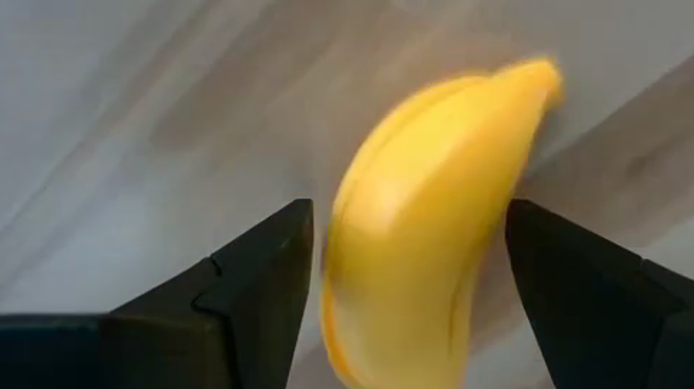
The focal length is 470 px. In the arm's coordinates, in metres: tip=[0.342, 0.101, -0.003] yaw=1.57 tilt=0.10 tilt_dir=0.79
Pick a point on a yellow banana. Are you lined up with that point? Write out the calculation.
Yellow banana: pixel (432, 225)
Where the gripper would land: (420, 224)
Offset right in the image: about 0.001 m
Offset up in the image: about 0.007 m
Image right, in the arm's axes = (cos(yaw), sin(yaw)) = (cos(1.57), sin(1.57)) = (0.001, 1.000)
Image up, in the arm's axes = (-sin(yaw), cos(yaw)) = (-1.000, 0.001)
Move = offset right * image right + offset up * image up = 0.001 * (0.001, 1.000) + 0.007 * (-1.000, 0.001) = (-0.007, 0.001) m
Target = tip + move = (0.342, 0.101) + (-0.007, 0.001) = (0.335, 0.102) m
Length of the move = sqrt((-0.007)^2 + 0.001^2) = 0.007 m
Lined up (within 0.02 m)? 0.007 < 0.02, so yes
